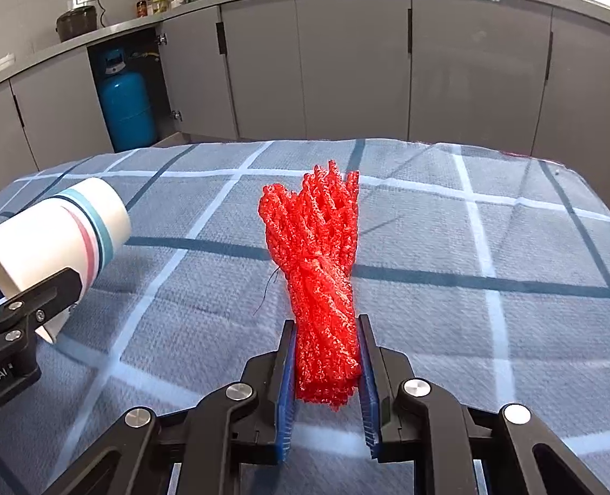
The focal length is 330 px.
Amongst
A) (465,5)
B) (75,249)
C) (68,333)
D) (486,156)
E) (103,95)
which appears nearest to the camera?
(75,249)

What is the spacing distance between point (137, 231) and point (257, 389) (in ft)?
0.76

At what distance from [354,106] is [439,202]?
3.189ft

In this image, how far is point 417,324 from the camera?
16.9 centimetres

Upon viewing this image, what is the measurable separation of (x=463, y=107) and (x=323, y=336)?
1.03 m

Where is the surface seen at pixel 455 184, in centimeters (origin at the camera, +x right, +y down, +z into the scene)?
(13.2, -5.6, 27.0)

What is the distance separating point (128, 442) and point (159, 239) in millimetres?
212

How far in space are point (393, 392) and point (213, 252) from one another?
6.92 inches

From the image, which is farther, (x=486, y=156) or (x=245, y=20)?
(x=245, y=20)

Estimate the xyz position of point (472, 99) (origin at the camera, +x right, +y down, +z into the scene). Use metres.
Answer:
(0.507, -0.454, 0.854)

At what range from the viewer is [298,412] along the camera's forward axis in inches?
5.51

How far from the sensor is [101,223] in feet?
0.54

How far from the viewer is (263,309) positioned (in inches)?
7.32

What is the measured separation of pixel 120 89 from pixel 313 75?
3.348ft

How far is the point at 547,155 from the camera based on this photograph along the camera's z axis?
0.81 meters

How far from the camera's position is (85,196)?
159 millimetres

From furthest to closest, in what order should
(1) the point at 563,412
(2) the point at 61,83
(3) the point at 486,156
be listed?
(2) the point at 61,83, (3) the point at 486,156, (1) the point at 563,412

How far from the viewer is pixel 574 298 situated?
0.534 feet

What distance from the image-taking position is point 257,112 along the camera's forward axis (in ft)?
4.45

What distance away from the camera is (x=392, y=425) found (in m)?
0.07

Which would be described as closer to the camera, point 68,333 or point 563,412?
point 563,412

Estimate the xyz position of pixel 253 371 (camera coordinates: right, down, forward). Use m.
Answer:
(-0.014, 0.034, 0.087)

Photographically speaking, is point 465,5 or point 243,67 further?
point 243,67
